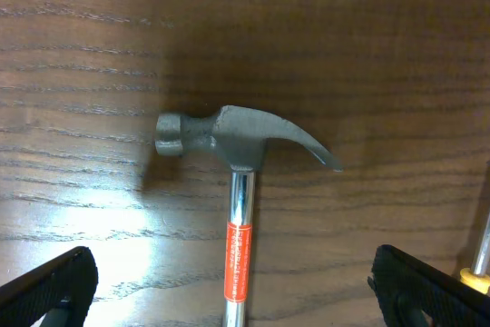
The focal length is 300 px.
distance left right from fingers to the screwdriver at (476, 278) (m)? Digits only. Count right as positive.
0.105
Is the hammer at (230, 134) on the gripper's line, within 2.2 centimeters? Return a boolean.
False
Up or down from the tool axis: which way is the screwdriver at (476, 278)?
down
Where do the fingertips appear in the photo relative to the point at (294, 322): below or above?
Above
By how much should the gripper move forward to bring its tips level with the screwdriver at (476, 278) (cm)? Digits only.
2.1
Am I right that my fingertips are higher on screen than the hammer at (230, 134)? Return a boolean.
False
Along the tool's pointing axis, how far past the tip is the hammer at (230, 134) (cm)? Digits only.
2.5
